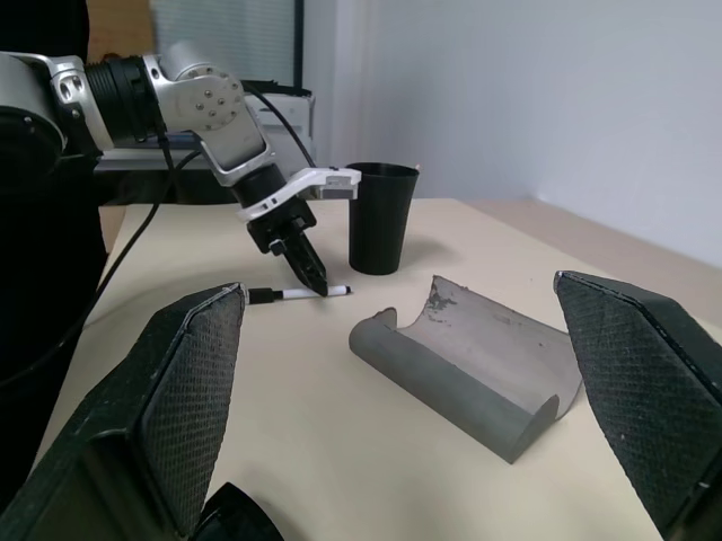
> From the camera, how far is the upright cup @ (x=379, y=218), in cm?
47.0 centimetres.
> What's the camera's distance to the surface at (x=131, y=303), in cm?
42.0 centimetres.
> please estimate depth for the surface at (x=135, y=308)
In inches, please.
16.3 inches.
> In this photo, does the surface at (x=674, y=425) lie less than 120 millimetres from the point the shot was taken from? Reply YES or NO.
YES.
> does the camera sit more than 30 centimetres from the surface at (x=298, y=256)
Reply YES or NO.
YES.
